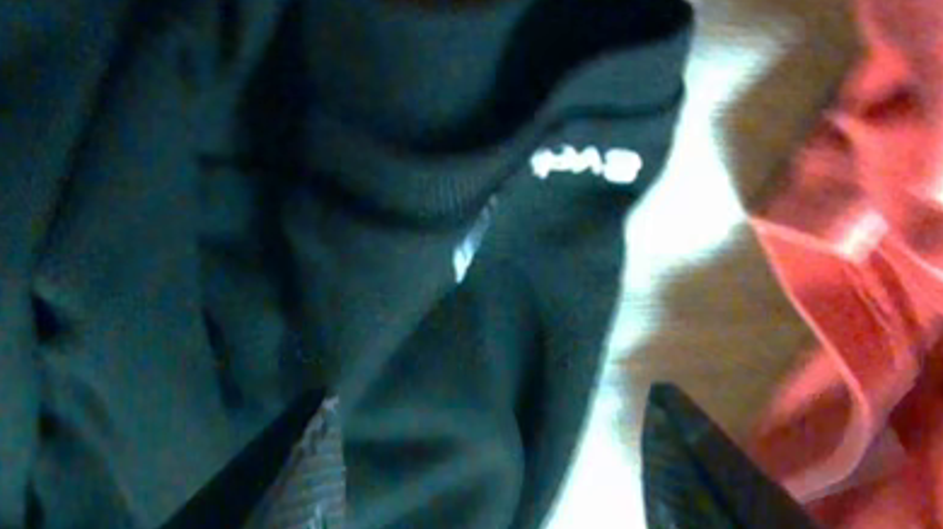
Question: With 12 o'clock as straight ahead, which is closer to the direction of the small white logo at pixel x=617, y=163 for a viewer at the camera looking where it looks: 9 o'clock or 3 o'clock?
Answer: 3 o'clock

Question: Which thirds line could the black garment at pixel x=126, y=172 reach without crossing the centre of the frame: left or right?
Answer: left

